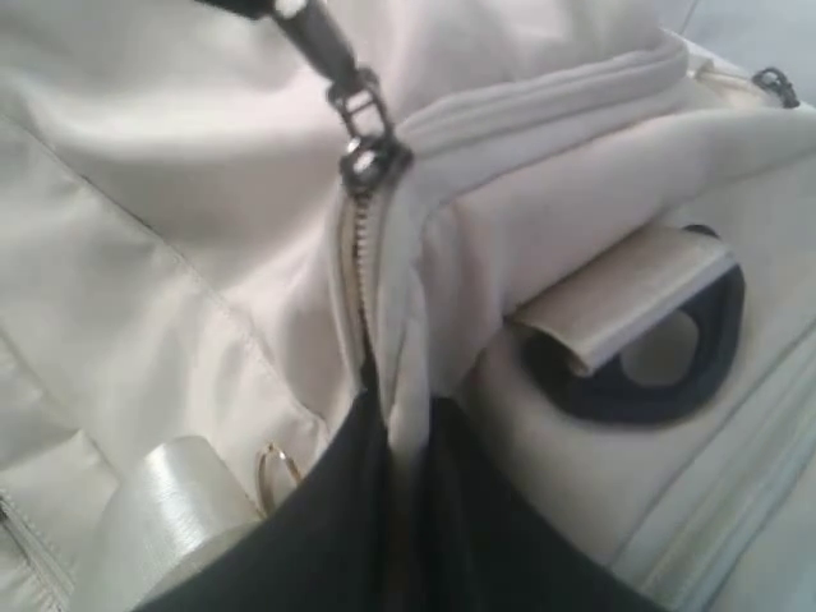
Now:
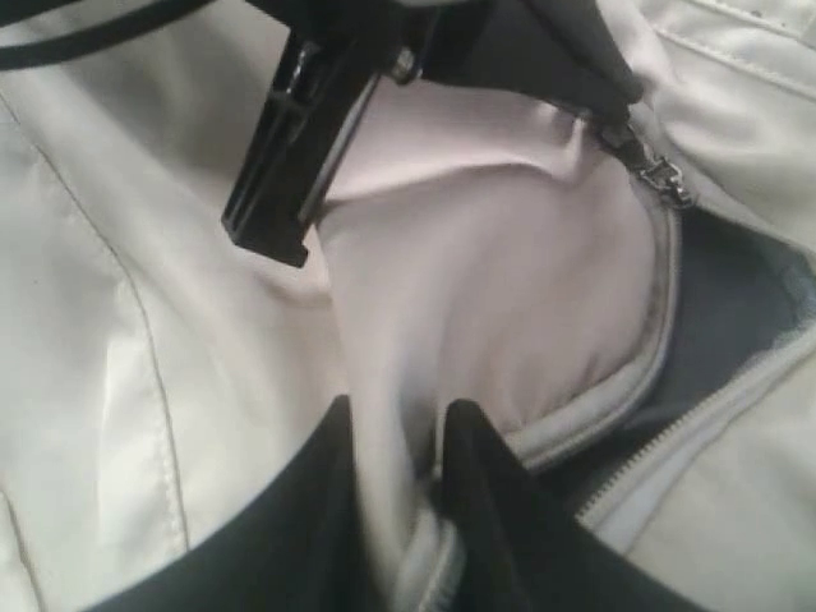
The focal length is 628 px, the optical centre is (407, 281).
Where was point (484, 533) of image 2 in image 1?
on the gripper
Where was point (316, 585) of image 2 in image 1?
on the gripper
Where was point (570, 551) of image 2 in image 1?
on the gripper
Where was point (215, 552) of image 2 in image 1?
on the gripper
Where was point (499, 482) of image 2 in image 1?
on the gripper
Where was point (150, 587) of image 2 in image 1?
on the gripper
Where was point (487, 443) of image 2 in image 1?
on the gripper
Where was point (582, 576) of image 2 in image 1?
on the gripper
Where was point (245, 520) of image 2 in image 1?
on the gripper
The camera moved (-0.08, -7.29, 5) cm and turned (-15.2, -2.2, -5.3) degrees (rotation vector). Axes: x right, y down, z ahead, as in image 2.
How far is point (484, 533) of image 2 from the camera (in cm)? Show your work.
Same point in image 1: it moves with the camera, so can't triangulate
Depth by eye ≈ 7.8 cm
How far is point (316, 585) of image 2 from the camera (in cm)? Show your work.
Same point in image 1: it moves with the camera, so can't triangulate
Depth by eye ≈ 6.3 cm
